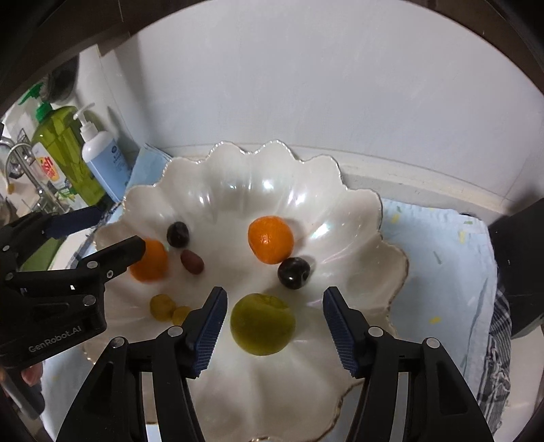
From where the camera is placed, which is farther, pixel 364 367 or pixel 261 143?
pixel 261 143

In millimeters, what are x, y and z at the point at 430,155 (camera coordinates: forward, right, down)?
(182, 181, -91)

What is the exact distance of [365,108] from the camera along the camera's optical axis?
0.555 ft

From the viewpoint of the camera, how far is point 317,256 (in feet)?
0.636

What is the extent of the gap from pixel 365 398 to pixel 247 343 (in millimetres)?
100

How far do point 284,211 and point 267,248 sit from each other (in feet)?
0.193

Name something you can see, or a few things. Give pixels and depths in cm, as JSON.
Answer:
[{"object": "white-and-blue pump bottle", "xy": [102, 163], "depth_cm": 22.1}]

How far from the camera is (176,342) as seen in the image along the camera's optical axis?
6.8 cm

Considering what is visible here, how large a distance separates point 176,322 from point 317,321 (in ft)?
0.400

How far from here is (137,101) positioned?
199mm

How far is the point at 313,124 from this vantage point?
7.96 inches

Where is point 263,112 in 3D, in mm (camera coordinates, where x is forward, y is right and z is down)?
(202, -13, -133)

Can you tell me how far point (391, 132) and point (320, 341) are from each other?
215 millimetres

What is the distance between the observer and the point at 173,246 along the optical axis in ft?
0.710

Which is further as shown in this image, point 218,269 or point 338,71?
point 218,269

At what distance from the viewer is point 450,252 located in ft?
0.587

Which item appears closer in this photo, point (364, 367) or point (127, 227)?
point (364, 367)

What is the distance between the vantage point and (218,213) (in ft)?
0.798
